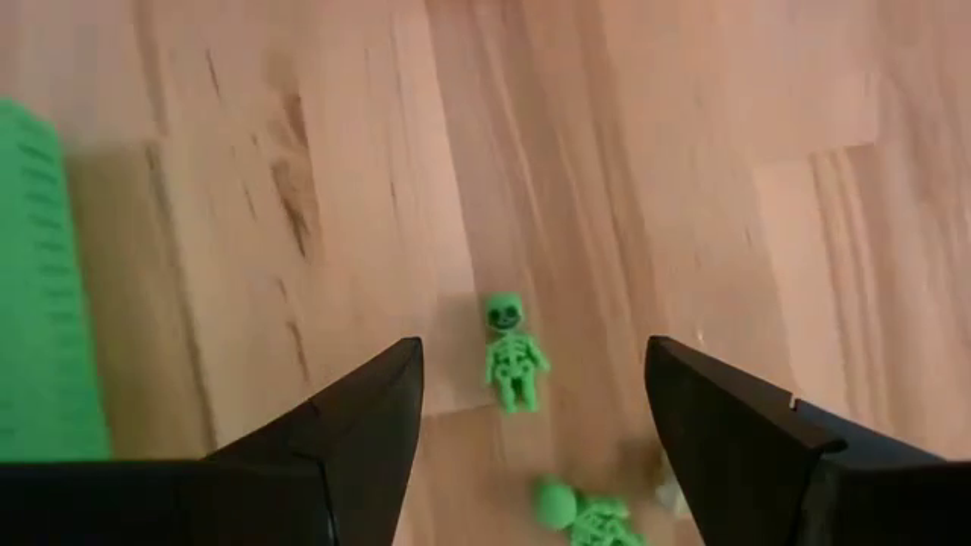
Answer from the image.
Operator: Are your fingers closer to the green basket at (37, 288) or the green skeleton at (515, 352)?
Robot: Of the green basket at (37, 288) and the green skeleton at (515, 352), the manipulator's fingertips sit nearer to the green skeleton.
